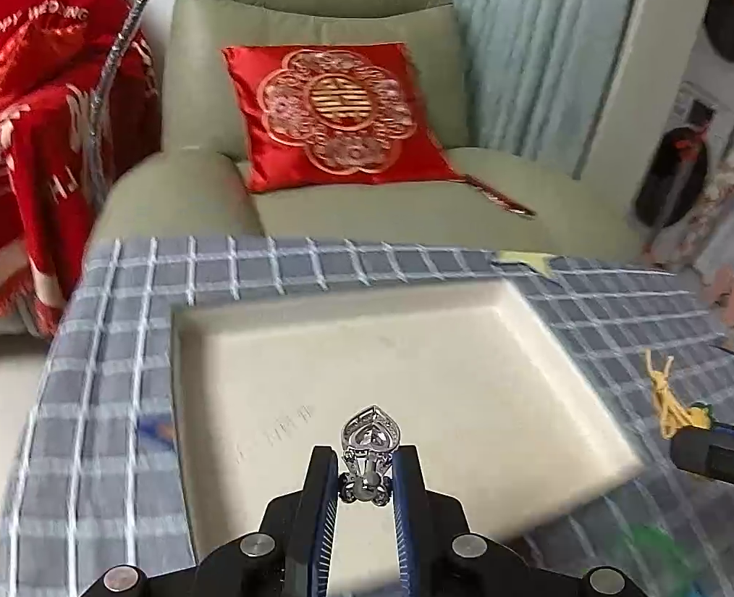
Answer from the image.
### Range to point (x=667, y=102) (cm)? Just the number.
95.5

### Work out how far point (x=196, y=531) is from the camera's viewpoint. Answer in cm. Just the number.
18.8

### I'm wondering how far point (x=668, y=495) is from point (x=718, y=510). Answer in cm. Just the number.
6.4

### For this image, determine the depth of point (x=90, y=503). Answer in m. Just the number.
0.206

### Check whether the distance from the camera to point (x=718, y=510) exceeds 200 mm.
Yes.

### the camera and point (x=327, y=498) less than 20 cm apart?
Yes.

